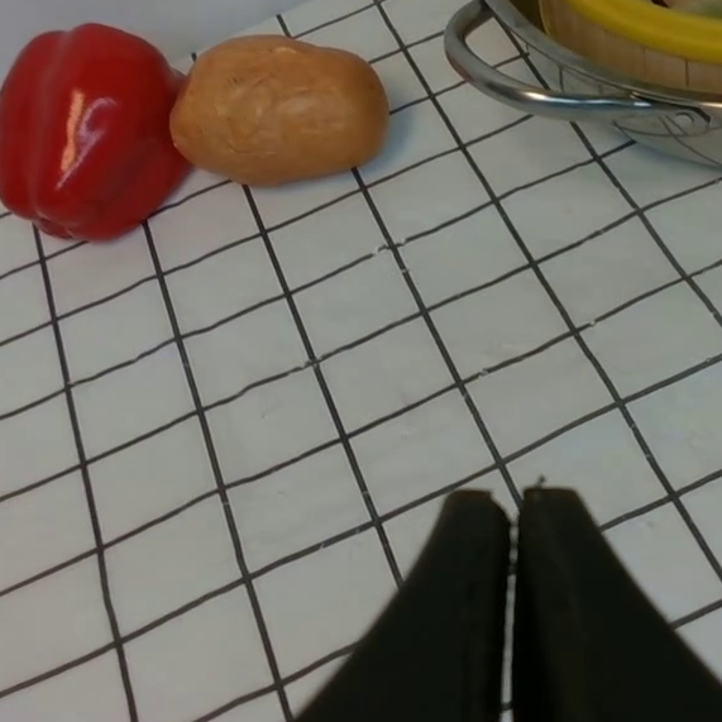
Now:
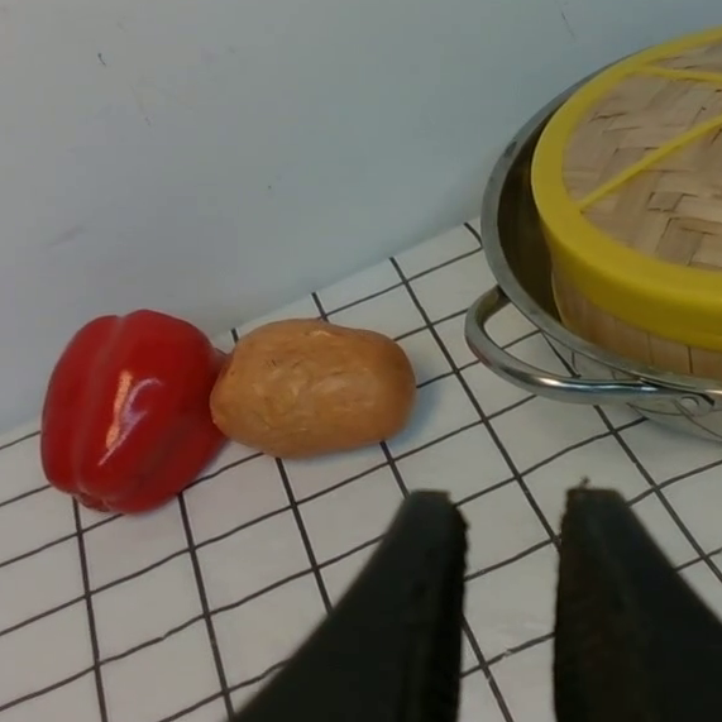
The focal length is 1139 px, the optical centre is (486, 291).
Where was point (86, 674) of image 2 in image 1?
[57, 396]
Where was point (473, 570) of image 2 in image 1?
[450, 294]
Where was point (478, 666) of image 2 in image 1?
[455, 385]
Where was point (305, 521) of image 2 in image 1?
[276, 249]
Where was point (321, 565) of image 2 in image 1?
[294, 291]
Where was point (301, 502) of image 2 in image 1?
[271, 230]
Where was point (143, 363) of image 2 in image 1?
[95, 81]
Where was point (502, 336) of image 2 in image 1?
[485, 56]
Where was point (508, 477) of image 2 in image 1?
[486, 201]
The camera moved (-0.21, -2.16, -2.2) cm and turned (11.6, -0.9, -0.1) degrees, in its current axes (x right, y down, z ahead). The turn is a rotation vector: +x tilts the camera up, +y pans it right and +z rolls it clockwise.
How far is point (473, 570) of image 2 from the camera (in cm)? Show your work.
Match in image 1: (450, 294)
Lens distortion: small
Without the rotation = (450, 294) rotated by (-11.6, 0.9, 0.1) degrees = (467, 528)
Parallax in y = 528 − 570 = -42 px
Pixels from centre = 528 − 291 = 237 px
Depth = (focal length × move down − pixels from centre × move ahead) / parallax = (1139 × (-2.16) − 237 × (-2.2)) / (-42) = (-2460.24 − (-521.4)) / (-42) = -1938.84 / (-42) = 46.2 cm
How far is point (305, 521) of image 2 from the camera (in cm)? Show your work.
Match in image 1: (276, 249)
Lens distortion: small
Without the rotation = (276, 249) rotated by (-11.6, 0.9, 0.1) degrees = (292, 481)
Parallax in y = 481 − 521 = -40 px
Pixels from centre = 481 − 291 = 190 px
Depth = (focal length × move down − pixels from centre × move ahead) / parallax = (1139 × (-2.16) − 190 × (-2.2)) / (-40) = (-2460.24 − (-418)) / (-40) = -2042.24 / (-40) = 51.1 cm
